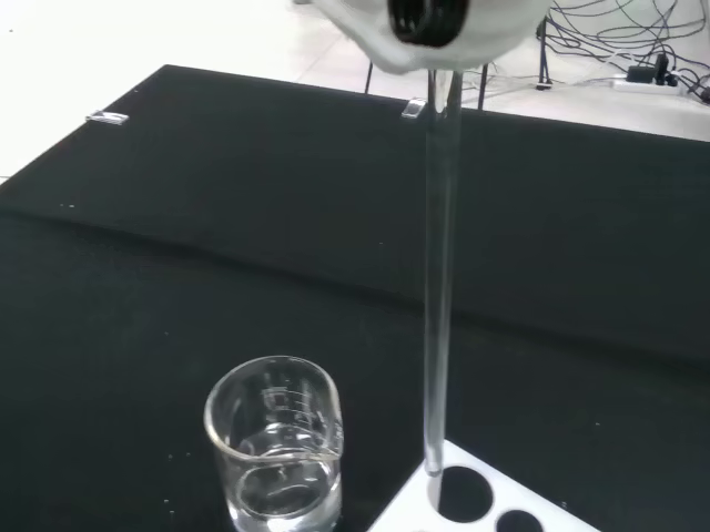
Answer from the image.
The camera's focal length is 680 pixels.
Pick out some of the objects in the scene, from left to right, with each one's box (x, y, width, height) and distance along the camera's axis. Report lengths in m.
clear glass beaker: [204, 356, 140, 176]; 0.405 m
white power strip: [611, 80, 71, 16]; 2.590 m

